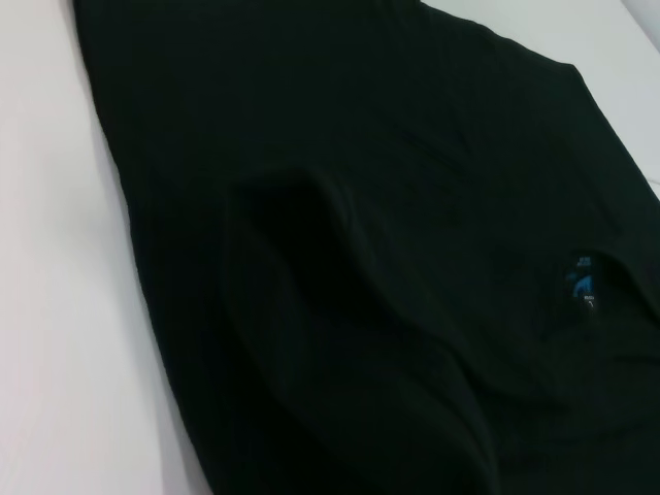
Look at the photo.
Say which is more distant from the camera: pixel 173,133 or pixel 440,298.
Pixel 440,298.

depth of pixel 215,37
Roughly 32 cm.

How far apart, point to point, are pixel 440,298 and pixel 215,37?
Roughly 18 cm.

Which is further into the scene, pixel 467,367 or pixel 239,22?
Pixel 239,22.

How far from the camera would you say pixel 331,163 is?
Roughly 33 cm.

How far back from the lens is pixel 451,332?
Roughly 29 cm.

